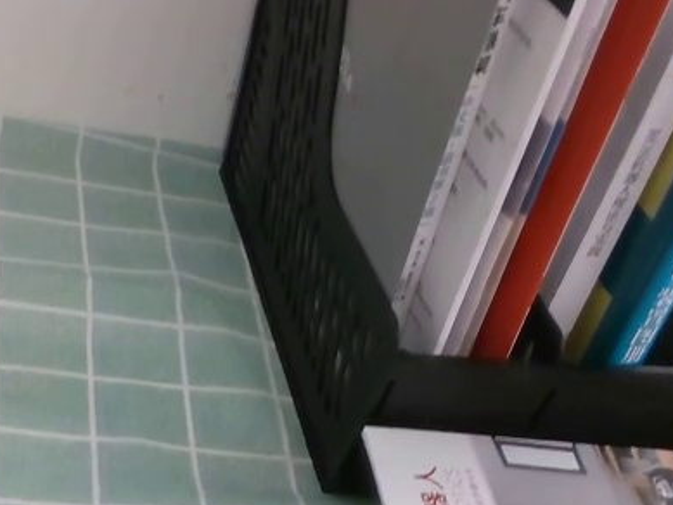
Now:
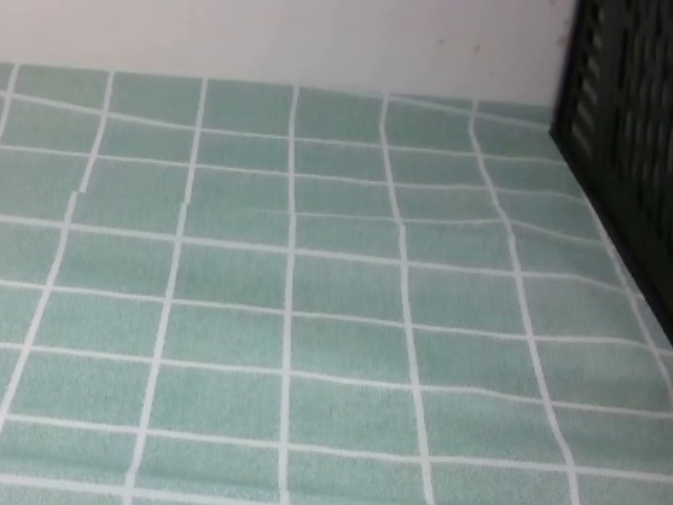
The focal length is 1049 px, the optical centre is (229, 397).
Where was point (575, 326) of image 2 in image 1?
[221, 376]
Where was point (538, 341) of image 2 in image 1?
[191, 391]
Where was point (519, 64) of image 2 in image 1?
[196, 112]
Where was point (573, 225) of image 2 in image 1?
[228, 273]
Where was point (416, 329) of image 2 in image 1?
[96, 381]
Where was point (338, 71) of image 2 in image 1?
[38, 104]
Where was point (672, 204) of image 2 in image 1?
[297, 281]
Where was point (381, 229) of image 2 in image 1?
[72, 279]
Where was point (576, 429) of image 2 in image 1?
[213, 474]
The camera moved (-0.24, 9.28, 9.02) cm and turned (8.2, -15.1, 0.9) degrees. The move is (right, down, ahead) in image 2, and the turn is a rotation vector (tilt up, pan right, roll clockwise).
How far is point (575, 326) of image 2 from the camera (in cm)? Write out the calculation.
In image 1: (221, 376)
Lens distortion: small
With the camera's turn undone = (221, 376) rotated by (-8.2, 15.1, -0.9) degrees = (506, 527)
Disparity in y = 527 − 326 = 201 px
Pixels from centre = 527 − 397 = 130 px
Depth = (focal length × move down − pixels from centre × move ahead) ÷ disparity = (1049 × 9.28 − 130 × 9.02) ÷ 201 = (9734.72 − 1172.6) ÷ 201 = 8562.12 ÷ 201 = 42.6 cm
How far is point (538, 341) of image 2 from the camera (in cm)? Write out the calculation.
In image 1: (191, 391)
Lens distortion: small
With the camera's turn undone = (191, 391) rotated by (-8.2, 15.1, -0.9) degrees = (474, 543)
Disparity in y = 543 − 341 = 202 px
Pixels from centre = 543 − 397 = 146 px
Depth = (focal length × move down − pixels from centre × move ahead) ÷ disparity = (1049 × 9.28 − 146 × 9.02) ÷ 202 = (9734.72 − 1316.92) ÷ 202 = 8417.8 ÷ 202 = 41.7 cm
